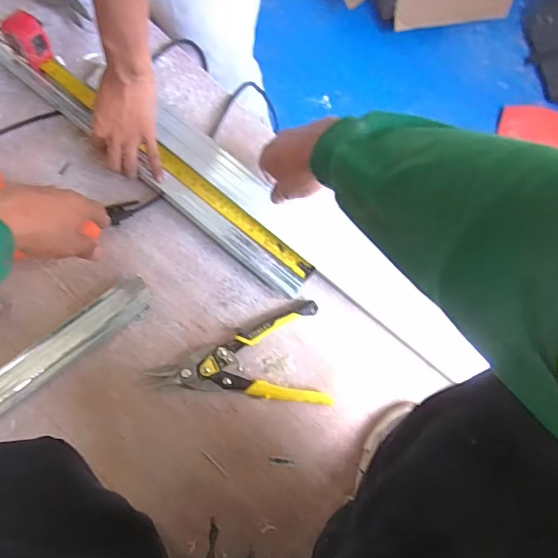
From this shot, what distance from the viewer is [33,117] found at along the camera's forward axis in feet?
2.114

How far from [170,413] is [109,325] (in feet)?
0.471

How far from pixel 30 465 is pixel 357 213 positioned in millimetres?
315

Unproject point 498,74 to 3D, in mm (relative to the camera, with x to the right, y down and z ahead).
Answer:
(633, -602, 1507)

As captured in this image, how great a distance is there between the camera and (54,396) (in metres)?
0.603

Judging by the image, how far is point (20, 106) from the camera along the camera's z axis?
0.647 meters

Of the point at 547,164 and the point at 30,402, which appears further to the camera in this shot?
the point at 30,402

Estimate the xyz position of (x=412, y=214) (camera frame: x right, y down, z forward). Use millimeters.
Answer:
(90, -45, 347)

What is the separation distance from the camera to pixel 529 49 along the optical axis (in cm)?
150.5

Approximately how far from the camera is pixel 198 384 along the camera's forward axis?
23.97 inches

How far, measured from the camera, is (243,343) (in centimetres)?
61.8

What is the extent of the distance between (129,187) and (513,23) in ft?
4.511

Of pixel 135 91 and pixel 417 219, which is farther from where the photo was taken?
pixel 135 91

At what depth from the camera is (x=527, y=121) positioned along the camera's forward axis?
142.5 centimetres

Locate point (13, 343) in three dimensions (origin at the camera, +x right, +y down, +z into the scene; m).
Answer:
(-0.371, 0.090, 0.611)

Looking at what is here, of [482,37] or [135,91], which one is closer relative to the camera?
[135,91]

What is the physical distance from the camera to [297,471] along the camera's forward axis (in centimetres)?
62.2

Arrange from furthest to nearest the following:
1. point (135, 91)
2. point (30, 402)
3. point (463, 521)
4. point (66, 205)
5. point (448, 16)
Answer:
point (448, 16) → point (30, 402) → point (135, 91) → point (66, 205) → point (463, 521)

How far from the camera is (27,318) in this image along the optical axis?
0.615 meters

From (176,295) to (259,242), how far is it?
0.135 meters

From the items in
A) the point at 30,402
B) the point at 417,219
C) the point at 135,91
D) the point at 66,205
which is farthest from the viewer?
the point at 30,402

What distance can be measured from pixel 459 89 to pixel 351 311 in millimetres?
1122

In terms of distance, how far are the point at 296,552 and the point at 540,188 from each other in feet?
1.735
